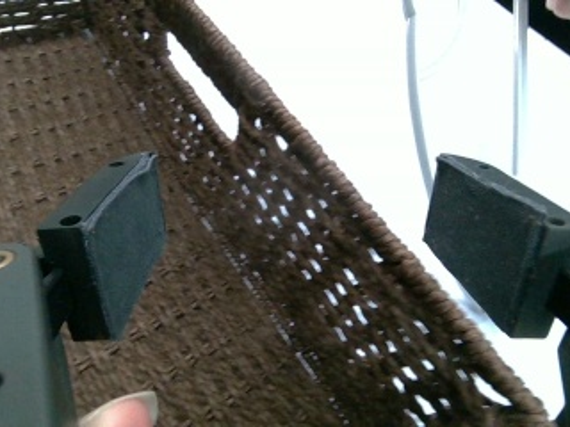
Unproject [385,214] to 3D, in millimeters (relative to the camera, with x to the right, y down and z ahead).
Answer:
(75, 1, 292)

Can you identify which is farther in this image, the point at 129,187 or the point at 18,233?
the point at 18,233

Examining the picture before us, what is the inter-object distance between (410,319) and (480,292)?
41 mm

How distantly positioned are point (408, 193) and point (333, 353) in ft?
0.55

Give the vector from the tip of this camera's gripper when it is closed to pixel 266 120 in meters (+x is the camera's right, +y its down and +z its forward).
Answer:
(-0.010, -0.034, 0.051)

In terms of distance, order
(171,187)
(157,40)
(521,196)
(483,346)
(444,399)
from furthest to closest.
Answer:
1. (171,187)
2. (157,40)
3. (444,399)
4. (483,346)
5. (521,196)

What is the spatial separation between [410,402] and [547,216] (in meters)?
0.10

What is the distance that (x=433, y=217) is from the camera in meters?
0.12

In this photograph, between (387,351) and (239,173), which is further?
(239,173)

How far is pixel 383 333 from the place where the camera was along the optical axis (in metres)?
0.15

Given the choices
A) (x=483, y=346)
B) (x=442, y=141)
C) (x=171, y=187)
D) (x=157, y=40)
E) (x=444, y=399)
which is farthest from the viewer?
(x=442, y=141)

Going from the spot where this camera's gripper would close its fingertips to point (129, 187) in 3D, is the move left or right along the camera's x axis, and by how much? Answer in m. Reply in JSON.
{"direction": "left", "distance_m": 0.038}

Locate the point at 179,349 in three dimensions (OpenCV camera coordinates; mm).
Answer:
(-56, 72, 203)

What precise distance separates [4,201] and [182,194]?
0.10 meters

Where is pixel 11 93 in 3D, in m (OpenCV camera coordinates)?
(-0.192, -0.084, 0.263)

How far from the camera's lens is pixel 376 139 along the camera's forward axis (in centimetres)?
33.4

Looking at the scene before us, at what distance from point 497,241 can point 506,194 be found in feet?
0.04

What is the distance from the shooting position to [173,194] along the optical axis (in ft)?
0.83

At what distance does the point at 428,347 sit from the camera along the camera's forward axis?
0.428 feet

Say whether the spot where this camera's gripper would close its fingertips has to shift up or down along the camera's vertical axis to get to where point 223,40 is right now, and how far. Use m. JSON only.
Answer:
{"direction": "up", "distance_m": 0.070}

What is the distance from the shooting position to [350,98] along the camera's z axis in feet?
1.17

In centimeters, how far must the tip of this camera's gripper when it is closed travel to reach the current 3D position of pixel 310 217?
5.2

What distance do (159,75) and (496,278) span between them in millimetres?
217

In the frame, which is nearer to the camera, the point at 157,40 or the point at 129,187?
the point at 129,187

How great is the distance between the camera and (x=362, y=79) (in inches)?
14.85

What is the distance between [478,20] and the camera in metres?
0.52

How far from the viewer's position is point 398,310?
135 mm
